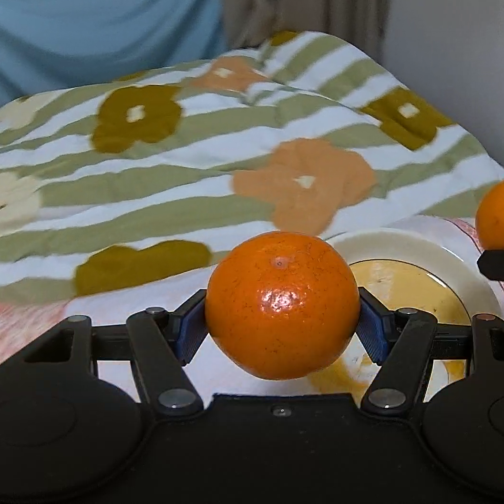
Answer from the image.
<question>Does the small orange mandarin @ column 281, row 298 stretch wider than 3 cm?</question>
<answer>Yes</answer>
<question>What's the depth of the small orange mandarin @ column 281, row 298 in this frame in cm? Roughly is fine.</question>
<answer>About 12 cm</answer>
